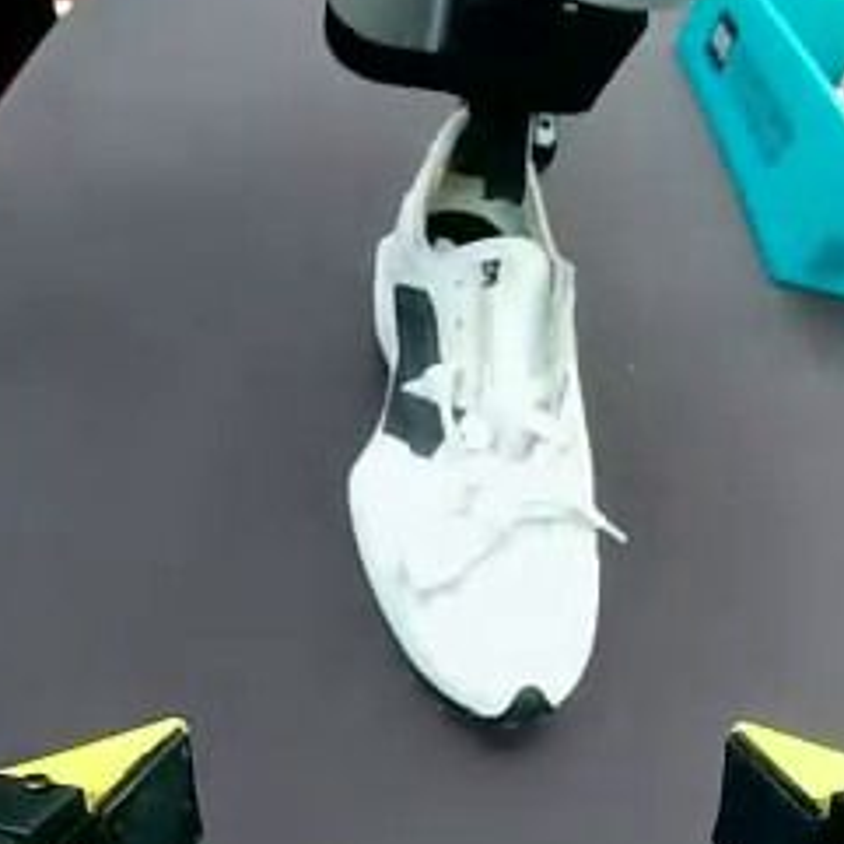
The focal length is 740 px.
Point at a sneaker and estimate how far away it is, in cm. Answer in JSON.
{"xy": [474, 516], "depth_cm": 30.9}
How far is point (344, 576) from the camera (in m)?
0.358
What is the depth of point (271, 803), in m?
0.299
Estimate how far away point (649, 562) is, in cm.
38.9
